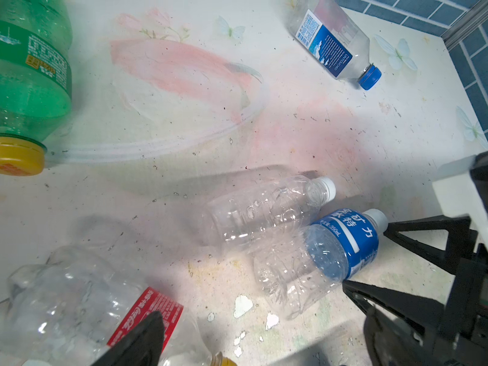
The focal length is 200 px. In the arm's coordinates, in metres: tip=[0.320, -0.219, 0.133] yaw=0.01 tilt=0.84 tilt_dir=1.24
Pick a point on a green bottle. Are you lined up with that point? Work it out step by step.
Green bottle: at (23, 28)
Going straight down, the gripper lands at: (217, 293)
Error right in the picture: about -0.164 m
Error up in the picture: about 0.186 m
Picture right, in the arm's axes = (cos(yaw), sin(yaw)) = (cos(0.01), sin(0.01)) = (1.000, 0.010)
Picture up, in the arm's axes = (-sin(yaw), cos(yaw)) = (-0.010, 1.000)
Move = error right * picture right + error up * picture up = -0.164 * (1.000, 0.010) + 0.186 * (-0.010, 1.000) = (-0.166, 0.184) m
Target = tip + move = (0.320, -0.219) + (-0.166, 0.184) = (0.154, -0.035) m
Length of the move = sqrt((-0.166)^2 + 0.184^2) = 0.248 m
Lined up (within 0.02 m)? 0.248 >= 0.02, so no
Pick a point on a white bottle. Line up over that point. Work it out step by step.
White bottle: at (320, 24)
Going straight down, the gripper lands at: (217, 293)
Error right in the picture: about 0.120 m
Error up in the picture: about 0.337 m
Picture right, in the arm's axes = (cos(yaw), sin(yaw)) = (cos(0.01), sin(0.01)) = (1.000, 0.010)
Picture up, in the arm's axes = (-sin(yaw), cos(yaw)) = (-0.010, 1.000)
Move = error right * picture right + error up * picture up = 0.120 * (1.000, 0.010) + 0.337 * (-0.010, 1.000) = (0.117, 0.338) m
Target = tip + move = (0.320, -0.219) + (0.117, 0.338) = (0.437, 0.119) m
Length of the move = sqrt(0.117^2 + 0.338^2) = 0.358 m
Lined up before the move (within 0.02 m)? 0.358 >= 0.02, so no
